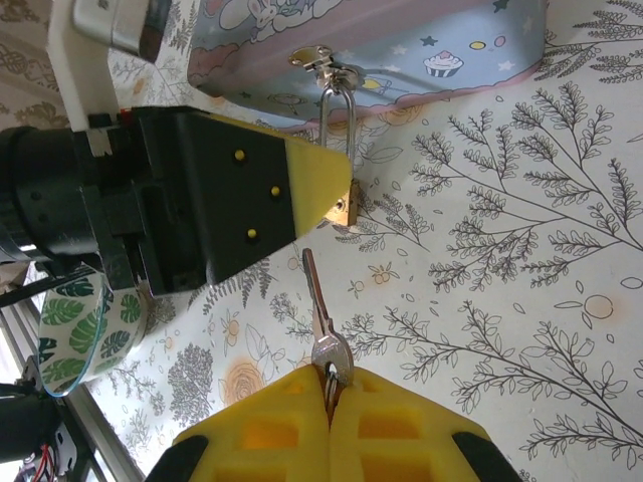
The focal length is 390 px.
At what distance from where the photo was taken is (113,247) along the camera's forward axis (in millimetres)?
140

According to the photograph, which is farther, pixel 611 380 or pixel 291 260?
pixel 291 260

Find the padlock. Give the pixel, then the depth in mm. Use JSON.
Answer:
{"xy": [345, 209], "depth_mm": 213}

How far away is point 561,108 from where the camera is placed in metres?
0.168

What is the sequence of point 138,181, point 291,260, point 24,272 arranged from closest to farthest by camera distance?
point 138,181
point 291,260
point 24,272

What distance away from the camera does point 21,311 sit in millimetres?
562

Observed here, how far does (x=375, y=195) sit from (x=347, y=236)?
2.8cm

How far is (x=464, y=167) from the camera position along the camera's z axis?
19.0cm

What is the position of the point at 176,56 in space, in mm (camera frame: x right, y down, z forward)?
(-155, -192, 407)

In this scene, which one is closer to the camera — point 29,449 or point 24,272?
point 29,449

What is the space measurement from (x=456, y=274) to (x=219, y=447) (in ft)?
0.478

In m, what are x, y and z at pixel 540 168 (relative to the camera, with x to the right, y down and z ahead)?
(0.094, -0.032, 0.169)

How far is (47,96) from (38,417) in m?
0.473

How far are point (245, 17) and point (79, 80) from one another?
96 mm

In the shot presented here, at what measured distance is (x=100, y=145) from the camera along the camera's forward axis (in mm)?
134

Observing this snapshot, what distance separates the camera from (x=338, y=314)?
22.0 cm

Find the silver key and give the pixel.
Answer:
[319,301]

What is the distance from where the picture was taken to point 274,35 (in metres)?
0.181

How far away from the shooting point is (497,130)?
184mm
